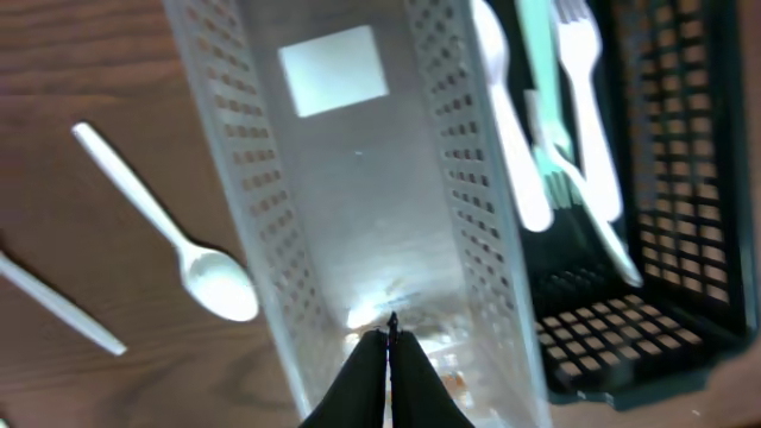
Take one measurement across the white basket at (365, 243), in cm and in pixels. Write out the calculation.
Physical size ≈ 12.7 cm
Edge pixels: (240, 238), (506, 180)
Size in the image = √((506 - 240)² + (238 - 180)²) = 272 px
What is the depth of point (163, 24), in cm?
24.0
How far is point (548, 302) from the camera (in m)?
0.282
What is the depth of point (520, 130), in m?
0.256
